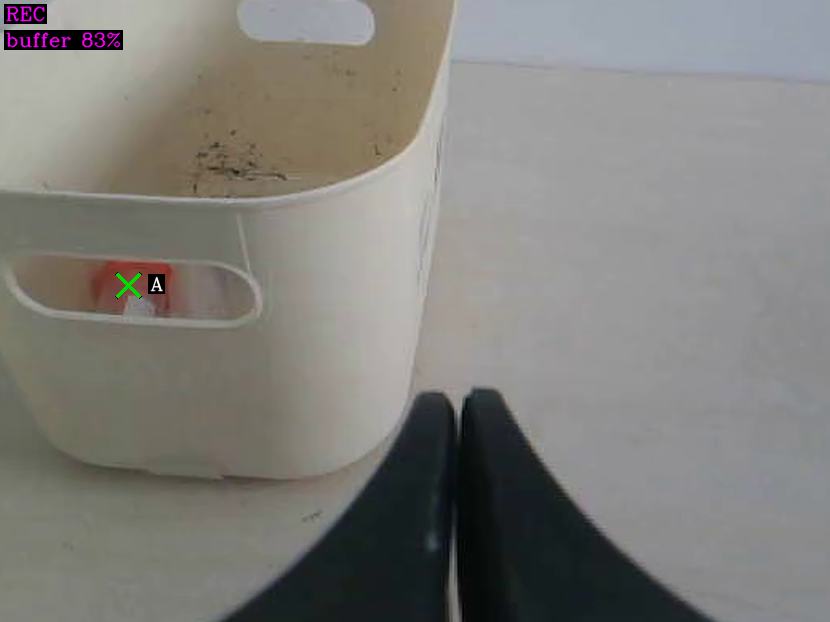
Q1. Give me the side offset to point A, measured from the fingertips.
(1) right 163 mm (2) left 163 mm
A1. (2) left 163 mm

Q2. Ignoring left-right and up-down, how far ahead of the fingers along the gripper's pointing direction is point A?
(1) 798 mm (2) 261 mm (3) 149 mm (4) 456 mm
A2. (2) 261 mm

